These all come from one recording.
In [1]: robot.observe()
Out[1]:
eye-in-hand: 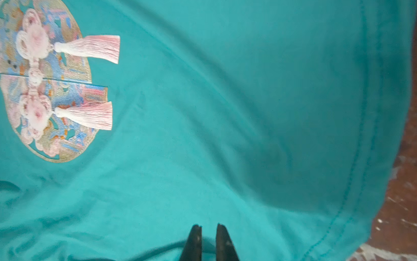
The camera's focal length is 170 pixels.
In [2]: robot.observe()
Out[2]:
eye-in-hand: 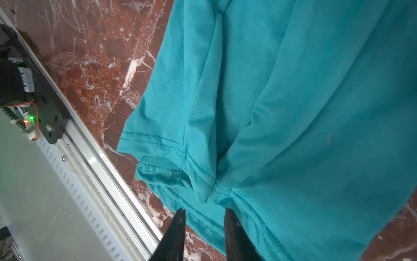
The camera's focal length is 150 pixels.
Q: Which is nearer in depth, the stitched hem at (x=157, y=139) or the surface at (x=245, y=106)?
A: The surface at (x=245, y=106).
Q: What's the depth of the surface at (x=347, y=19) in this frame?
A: 9.0 cm.
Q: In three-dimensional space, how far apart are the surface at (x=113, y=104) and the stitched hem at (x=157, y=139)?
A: 8.4 cm.
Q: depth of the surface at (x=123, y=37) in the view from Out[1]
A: 14.5 cm.
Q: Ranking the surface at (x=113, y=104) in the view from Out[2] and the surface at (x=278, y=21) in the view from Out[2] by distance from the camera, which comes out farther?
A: The surface at (x=113, y=104) in the view from Out[2].
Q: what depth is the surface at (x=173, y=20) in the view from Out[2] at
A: 13.1 cm.
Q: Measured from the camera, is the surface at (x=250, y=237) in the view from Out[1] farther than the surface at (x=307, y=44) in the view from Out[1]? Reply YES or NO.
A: YES.
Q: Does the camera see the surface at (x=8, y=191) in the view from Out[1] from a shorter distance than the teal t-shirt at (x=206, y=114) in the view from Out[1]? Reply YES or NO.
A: NO.
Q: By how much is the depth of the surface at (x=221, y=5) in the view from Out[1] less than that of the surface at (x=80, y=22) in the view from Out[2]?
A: 6.0 cm.
